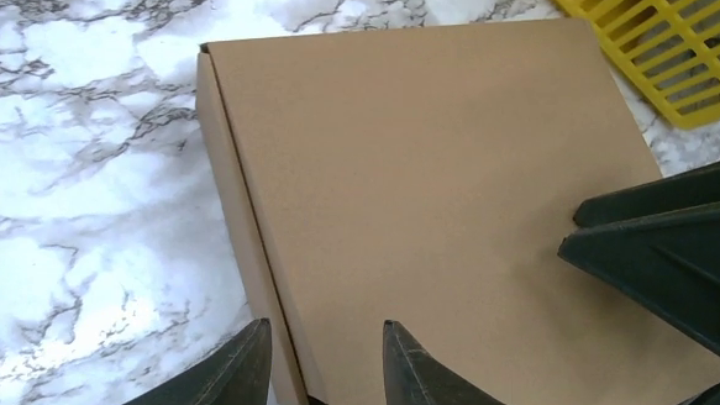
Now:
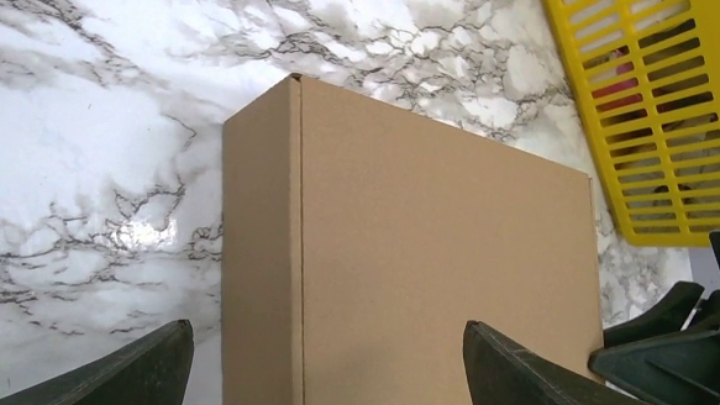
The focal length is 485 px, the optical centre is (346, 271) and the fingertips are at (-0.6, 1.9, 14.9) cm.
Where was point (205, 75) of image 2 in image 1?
[71, 195]
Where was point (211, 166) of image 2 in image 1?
[99, 269]
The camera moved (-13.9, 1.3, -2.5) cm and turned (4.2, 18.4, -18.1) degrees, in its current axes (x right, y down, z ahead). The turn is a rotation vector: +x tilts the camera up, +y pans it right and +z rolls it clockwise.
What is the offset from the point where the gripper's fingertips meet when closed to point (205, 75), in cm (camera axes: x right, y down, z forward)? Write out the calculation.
Same point in image 1: (71, 195)
Lens distortion: small
Corrected for the turn = (71, 195) rotated by (-4.2, -18.4, 18.1) degrees = (-133, 84)
Shift in x = -133 − 205 = -338 px
Pixels from centre = -133 − 346 = -479 px
Depth = (focal length × move right − pixels from centre × move ahead) ÷ shift = (485 × (-13.9) − (-479) × (-2.5)) ÷ (-338) = (-6741.5 − 1197.5) ÷ (-338) = -7939 ÷ (-338) = 23.5 cm
Right of the camera = (x − centre x) × depth ÷ focal length = (205 − 346) × 23.5 ÷ 485 = -6.8 cm
Down from the camera = (y − centre y) × depth ÷ focal length = (75 − 271) × 23.5 ÷ 485 = -9.5 cm
Offset = (right, down, depth) − fingertips = (-6.8, -9.5, 23.5) − (-0.6, 1.9, 14.9) = (-6.2, -11.4, 8.6) cm
Between the fingers? no
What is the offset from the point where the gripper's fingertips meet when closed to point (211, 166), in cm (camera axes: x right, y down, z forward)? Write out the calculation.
Same point in image 1: (99, 269)
Lens distortion: small
Corrected for the turn = (99, 269) rotated by (-4.2, -18.4, 18.1) degrees = (-129, 183)
Shift in x = -129 − 211 = -340 px
Pixels from centre = -129 − 346 = -475 px
Depth = (focal length × move right − pixels from centre × move ahead) ÷ shift = (485 × (-13.9) − (-475) × (-2.5)) ÷ (-340) = (-6741.5 − 1187.5) ÷ (-340) = -7929 ÷ (-340) = 23.3 cm
Right of the camera = (x − centre x) × depth ÷ focal length = (211 − 346) × 23.3 ÷ 485 = -6.5 cm
Down from the camera = (y − centre y) × depth ÷ focal length = (166 − 271) × 23.3 ÷ 485 = -5.0 cm
Offset = (right, down, depth) − fingertips = (-6.5, -5.0, 23.3) − (-0.6, 1.9, 14.9) = (-5.9, -6.9, 8.4) cm
Between the fingers? no
